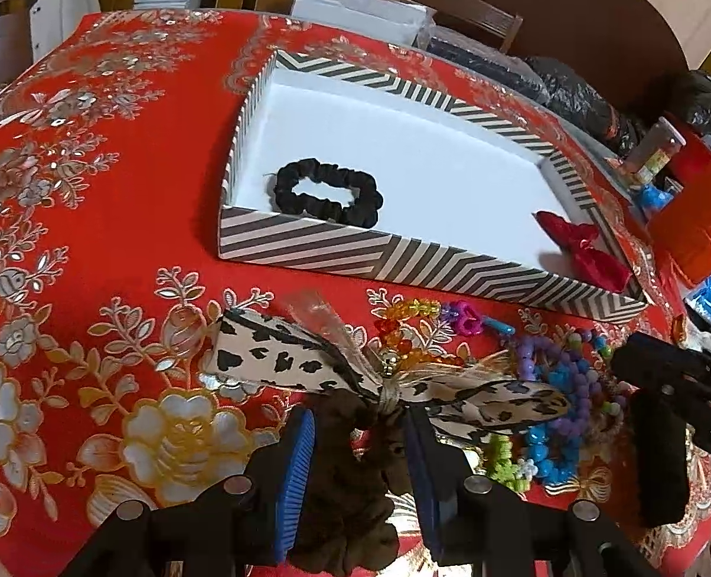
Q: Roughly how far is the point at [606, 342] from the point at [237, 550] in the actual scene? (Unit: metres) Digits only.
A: 0.296
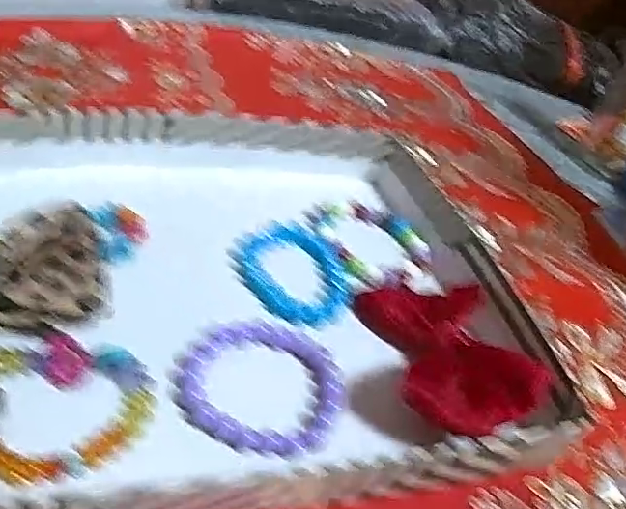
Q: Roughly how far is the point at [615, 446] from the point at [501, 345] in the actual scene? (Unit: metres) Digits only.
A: 0.090
